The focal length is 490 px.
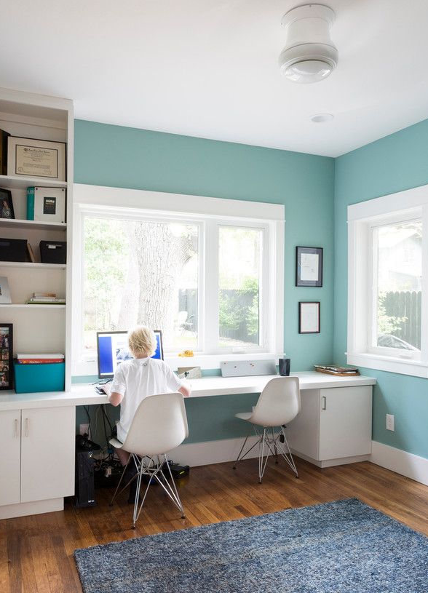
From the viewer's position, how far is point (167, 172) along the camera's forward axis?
3.98m

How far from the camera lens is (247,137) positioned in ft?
13.5

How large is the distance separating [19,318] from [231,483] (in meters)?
1.98

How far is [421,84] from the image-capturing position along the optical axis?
10.2 ft

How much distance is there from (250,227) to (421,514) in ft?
8.55

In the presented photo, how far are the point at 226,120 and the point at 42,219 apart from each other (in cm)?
156

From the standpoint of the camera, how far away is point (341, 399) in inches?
162

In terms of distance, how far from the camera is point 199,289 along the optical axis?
13.9 ft

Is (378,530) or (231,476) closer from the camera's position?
(378,530)

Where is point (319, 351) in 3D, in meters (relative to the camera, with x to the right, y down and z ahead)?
(1.01, 0.52, 4.68)

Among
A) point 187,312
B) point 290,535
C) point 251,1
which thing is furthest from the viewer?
point 187,312

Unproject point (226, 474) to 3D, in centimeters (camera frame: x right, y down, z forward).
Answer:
(9, 142, 387)

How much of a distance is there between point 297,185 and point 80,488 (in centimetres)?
316

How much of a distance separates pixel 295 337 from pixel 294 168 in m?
1.57

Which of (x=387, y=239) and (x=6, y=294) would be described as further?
(x=387, y=239)

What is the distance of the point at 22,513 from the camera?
302cm

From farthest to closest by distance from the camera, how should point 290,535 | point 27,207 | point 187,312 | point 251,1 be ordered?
1. point 187,312
2. point 27,207
3. point 290,535
4. point 251,1

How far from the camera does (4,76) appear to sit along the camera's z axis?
297 centimetres

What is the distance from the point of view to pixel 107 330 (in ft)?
12.6

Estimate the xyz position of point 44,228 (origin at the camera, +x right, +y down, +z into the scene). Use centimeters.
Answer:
(-120, -48, 342)

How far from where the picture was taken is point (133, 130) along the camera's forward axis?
151 inches

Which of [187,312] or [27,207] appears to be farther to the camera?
[187,312]

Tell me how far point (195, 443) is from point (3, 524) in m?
1.61
